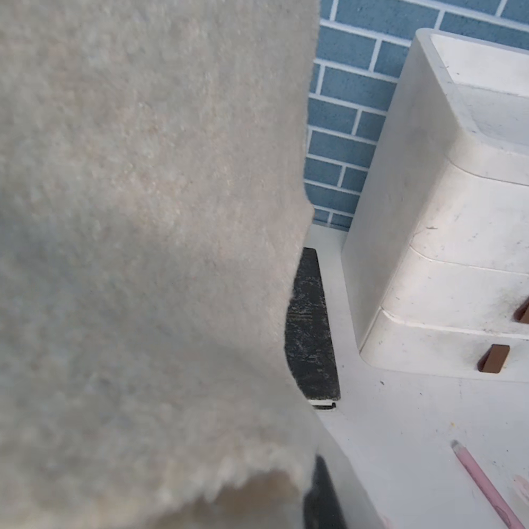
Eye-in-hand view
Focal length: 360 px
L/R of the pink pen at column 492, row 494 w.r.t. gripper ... right
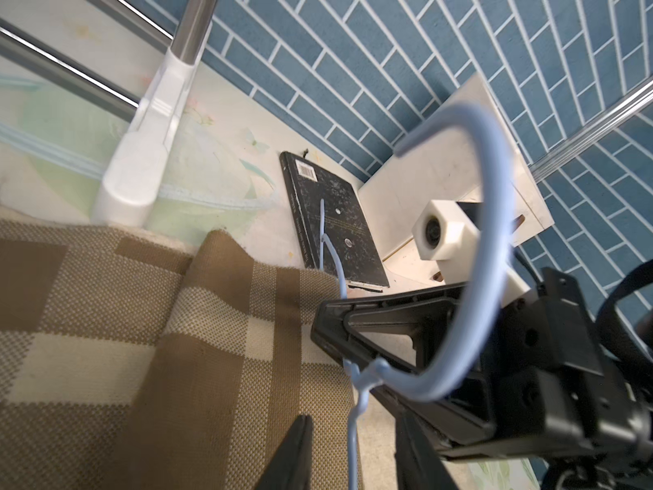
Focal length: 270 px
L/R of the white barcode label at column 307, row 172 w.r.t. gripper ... left
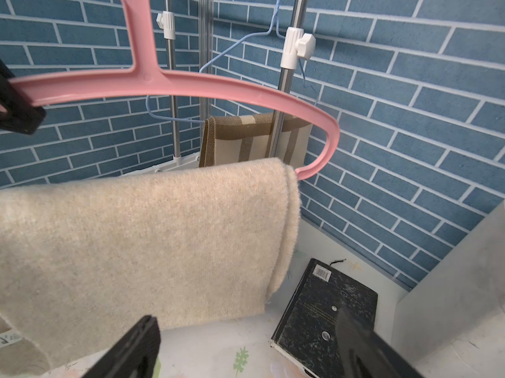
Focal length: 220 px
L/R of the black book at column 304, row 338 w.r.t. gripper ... right
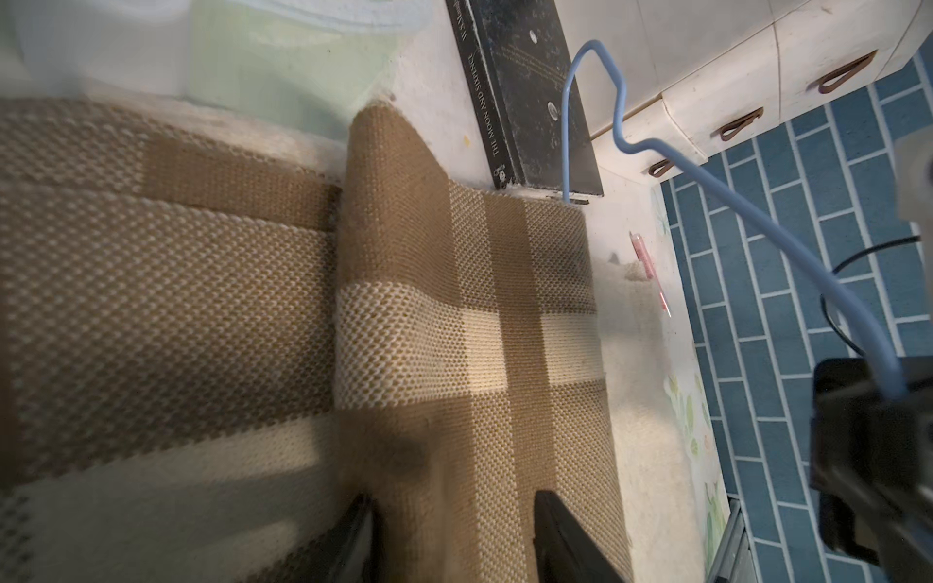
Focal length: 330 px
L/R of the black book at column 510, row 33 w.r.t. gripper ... right
